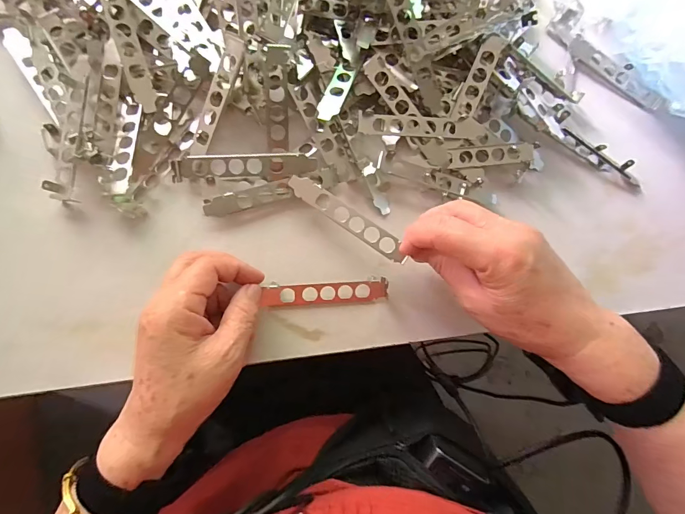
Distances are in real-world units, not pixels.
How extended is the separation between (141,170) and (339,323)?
21.6cm

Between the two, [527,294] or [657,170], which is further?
[657,170]

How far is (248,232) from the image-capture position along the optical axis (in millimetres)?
336

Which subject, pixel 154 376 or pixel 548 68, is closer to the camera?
pixel 154 376

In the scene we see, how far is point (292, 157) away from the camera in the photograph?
32.4 centimetres

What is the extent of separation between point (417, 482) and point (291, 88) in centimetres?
35.5

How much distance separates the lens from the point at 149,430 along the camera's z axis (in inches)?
9.46

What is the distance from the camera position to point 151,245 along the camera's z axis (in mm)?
325

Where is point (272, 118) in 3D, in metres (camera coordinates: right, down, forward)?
(-0.059, -0.117, 0.320)

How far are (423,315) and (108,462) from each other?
0.261 m

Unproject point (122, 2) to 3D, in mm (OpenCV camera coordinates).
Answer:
(-187, -217, 322)

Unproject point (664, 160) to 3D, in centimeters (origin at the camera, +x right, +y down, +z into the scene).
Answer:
(34.0, -10.1, 39.9)

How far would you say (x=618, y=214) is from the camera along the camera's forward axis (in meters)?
0.386

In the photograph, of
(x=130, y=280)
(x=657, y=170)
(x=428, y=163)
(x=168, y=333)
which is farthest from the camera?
(x=657, y=170)

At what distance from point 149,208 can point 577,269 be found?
399 mm

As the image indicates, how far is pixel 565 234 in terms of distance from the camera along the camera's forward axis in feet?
1.220

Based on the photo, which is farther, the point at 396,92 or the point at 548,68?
the point at 548,68

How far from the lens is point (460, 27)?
346 millimetres

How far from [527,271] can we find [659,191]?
10.66 inches

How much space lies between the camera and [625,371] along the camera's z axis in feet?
0.778

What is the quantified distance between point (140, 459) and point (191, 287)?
11.3 cm

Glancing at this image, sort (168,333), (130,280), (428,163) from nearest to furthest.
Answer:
(168,333) < (130,280) < (428,163)

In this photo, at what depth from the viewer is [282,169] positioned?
32.8 centimetres
